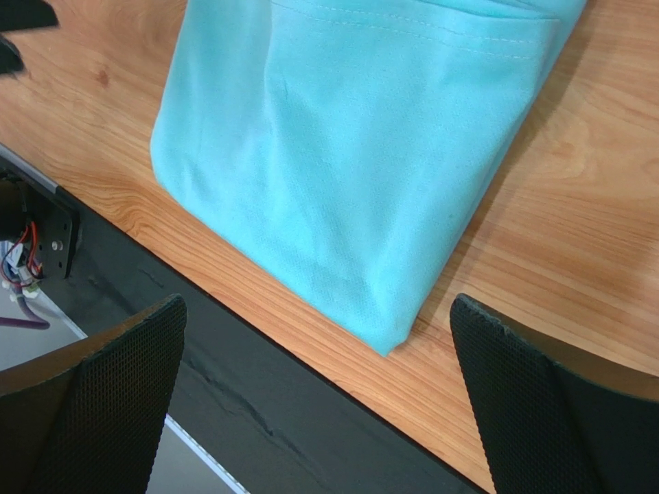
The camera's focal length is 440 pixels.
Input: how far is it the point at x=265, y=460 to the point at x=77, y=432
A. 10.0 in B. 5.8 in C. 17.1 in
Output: A
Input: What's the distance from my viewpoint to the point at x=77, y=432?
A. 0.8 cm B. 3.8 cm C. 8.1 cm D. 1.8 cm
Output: C
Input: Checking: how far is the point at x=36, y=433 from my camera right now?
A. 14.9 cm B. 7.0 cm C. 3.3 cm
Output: B
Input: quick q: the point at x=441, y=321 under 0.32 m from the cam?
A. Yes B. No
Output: A
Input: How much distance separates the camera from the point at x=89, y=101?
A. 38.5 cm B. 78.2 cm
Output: A
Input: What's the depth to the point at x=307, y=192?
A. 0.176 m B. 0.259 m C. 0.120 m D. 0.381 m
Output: B
